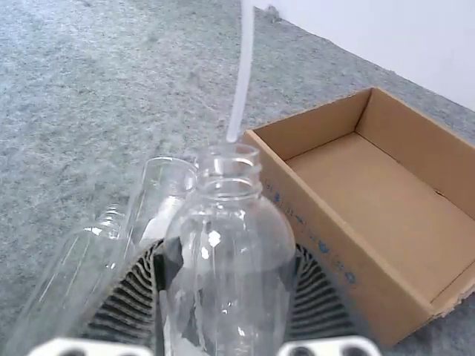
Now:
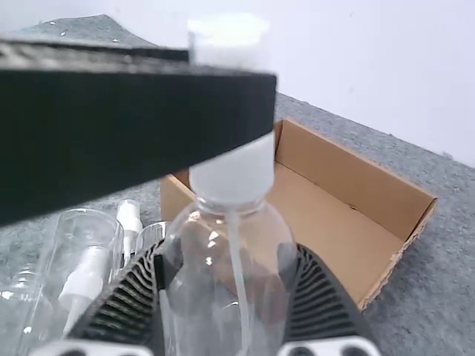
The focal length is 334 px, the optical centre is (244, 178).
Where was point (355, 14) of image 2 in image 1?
out of view
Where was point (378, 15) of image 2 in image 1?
out of view
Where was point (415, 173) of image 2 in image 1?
out of view
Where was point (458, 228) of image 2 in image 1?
out of view
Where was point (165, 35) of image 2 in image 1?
out of view
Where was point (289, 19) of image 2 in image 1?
out of view
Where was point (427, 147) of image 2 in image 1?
out of view
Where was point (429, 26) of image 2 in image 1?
out of view
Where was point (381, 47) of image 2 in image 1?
out of view
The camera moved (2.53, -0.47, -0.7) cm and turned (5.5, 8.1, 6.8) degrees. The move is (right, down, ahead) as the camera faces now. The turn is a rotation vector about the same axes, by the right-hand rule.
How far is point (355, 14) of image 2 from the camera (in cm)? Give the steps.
In image 1: out of view, so can't triangulate
Depth by eye ≈ 39.8 cm
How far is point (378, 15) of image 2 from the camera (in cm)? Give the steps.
In image 1: out of view, so can't triangulate
Depth by eye ≈ 38.4 cm
